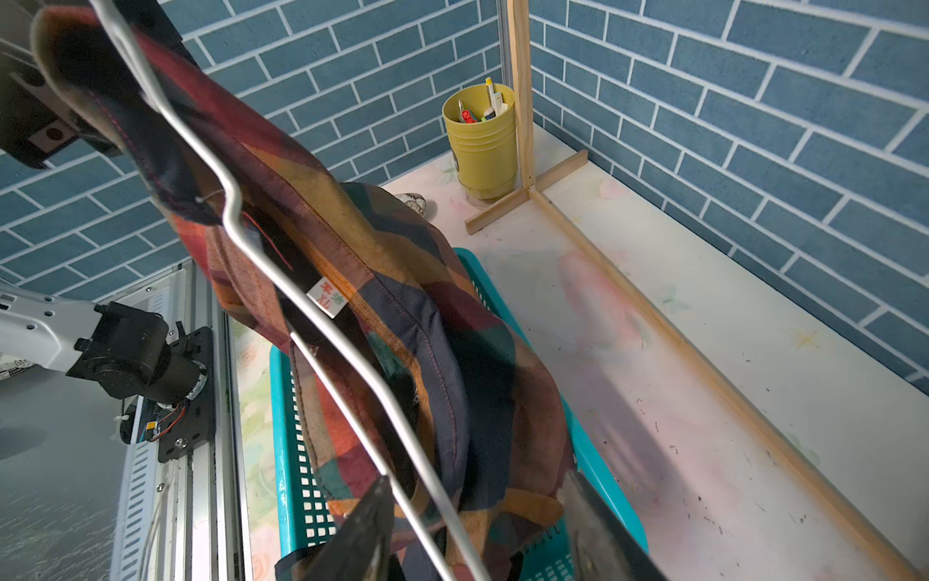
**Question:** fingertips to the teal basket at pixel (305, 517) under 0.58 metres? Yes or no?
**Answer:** Yes.

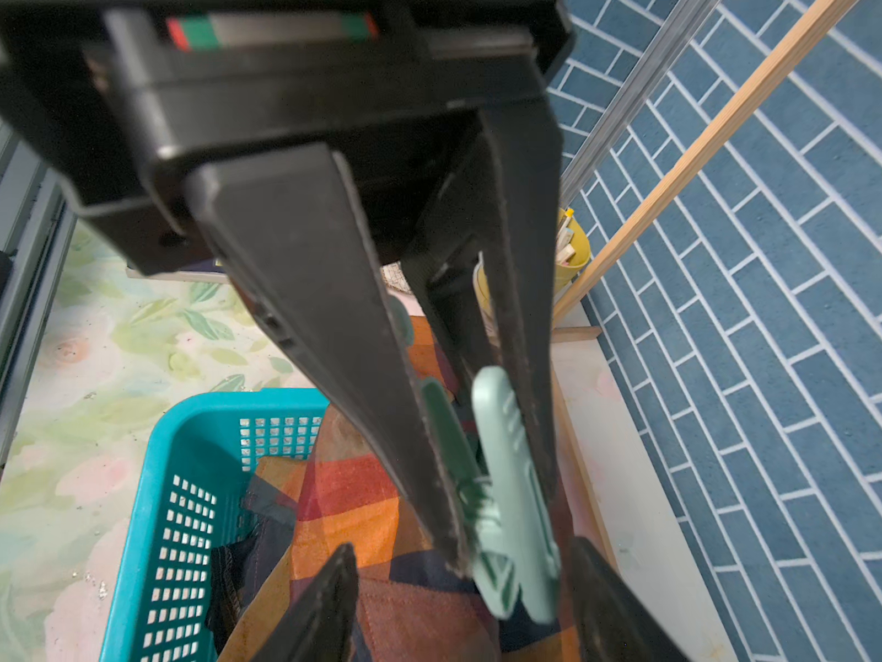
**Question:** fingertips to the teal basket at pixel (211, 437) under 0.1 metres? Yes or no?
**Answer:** No.

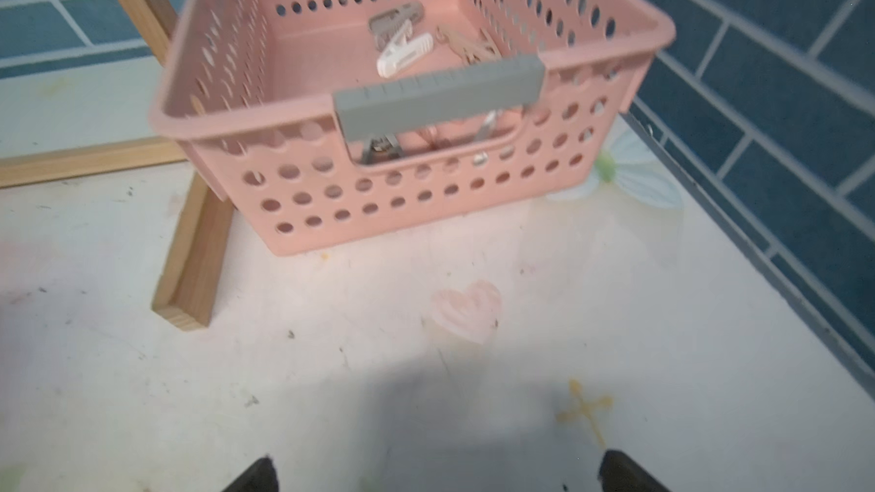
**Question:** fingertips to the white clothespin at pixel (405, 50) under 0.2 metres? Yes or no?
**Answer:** No.

